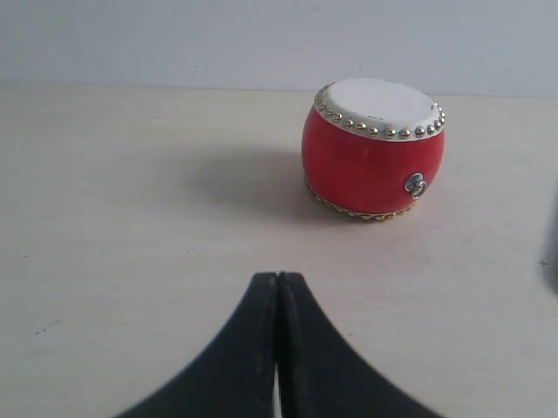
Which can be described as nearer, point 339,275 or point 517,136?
point 339,275

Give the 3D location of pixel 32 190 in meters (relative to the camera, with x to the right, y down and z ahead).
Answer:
(-0.239, 0.001, 0.423)

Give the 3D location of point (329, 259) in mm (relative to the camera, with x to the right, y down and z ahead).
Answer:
(45, 61, 374)

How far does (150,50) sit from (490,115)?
1.676ft

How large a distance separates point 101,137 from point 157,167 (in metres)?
0.097

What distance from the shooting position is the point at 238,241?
38.5 centimetres

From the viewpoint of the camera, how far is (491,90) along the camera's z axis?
0.712 metres

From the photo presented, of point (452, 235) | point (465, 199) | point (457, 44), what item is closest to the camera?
point (452, 235)

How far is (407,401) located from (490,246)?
389 millimetres

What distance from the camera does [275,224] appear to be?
40.7cm

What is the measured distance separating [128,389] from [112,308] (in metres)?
0.067

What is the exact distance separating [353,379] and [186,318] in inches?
10.47

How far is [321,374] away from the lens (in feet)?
0.231

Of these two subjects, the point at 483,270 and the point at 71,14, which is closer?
the point at 483,270

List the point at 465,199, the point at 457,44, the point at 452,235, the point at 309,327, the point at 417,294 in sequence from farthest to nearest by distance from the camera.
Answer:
the point at 457,44 → the point at 465,199 → the point at 452,235 → the point at 417,294 → the point at 309,327

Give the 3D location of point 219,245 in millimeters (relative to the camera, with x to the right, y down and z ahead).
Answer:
(-51, 49, 379)

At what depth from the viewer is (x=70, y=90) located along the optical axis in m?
0.613

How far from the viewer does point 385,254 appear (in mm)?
386

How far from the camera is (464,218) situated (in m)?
0.440

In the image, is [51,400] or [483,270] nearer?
[51,400]

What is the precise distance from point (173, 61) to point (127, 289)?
39.8 centimetres

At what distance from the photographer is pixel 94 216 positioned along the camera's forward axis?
1.309 ft

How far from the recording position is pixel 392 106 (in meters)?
0.393
